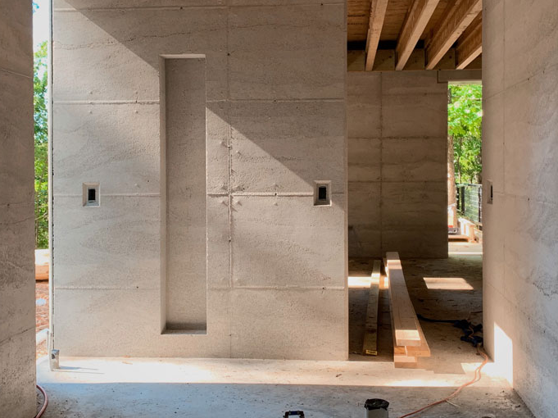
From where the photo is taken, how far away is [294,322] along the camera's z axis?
640 centimetres

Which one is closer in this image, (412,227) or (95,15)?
(95,15)

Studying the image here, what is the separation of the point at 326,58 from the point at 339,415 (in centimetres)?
310

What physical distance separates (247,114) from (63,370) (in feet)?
9.07

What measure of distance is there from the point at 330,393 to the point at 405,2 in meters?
6.00

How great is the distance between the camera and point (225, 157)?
6.34m

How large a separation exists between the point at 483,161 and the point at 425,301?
3061mm

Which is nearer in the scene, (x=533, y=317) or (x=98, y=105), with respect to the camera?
(x=533, y=317)

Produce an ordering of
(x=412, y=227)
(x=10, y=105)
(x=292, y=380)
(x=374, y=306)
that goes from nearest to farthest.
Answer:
(x=10, y=105) < (x=292, y=380) < (x=374, y=306) < (x=412, y=227)

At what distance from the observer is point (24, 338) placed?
469 centimetres

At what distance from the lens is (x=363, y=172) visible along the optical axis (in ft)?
44.8

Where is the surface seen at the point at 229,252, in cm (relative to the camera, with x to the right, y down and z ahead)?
(-45, 39, 639)

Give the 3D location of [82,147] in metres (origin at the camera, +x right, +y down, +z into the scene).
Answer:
(-1.82, -0.57, 6.49)

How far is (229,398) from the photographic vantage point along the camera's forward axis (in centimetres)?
531

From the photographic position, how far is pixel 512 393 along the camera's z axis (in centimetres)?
536

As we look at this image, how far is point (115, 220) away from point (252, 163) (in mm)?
1400

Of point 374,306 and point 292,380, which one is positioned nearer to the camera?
point 292,380

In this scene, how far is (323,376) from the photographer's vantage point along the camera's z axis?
593cm

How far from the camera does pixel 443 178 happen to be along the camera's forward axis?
13.5 metres

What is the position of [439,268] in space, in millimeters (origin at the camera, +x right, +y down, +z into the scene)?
(2827, 1041, 12284)

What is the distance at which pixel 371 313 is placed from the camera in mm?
7975

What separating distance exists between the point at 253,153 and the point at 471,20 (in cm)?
431

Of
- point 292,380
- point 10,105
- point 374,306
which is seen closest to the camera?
point 10,105
